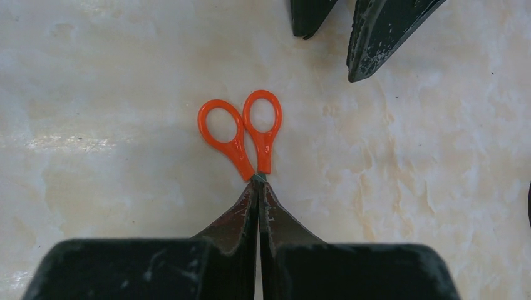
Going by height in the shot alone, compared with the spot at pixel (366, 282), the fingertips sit higher.
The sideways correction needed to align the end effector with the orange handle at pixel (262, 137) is 0.2 centimetres right.
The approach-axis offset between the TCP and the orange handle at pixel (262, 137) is 2.5 centimetres.
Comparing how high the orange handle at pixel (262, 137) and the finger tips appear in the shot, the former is higher.
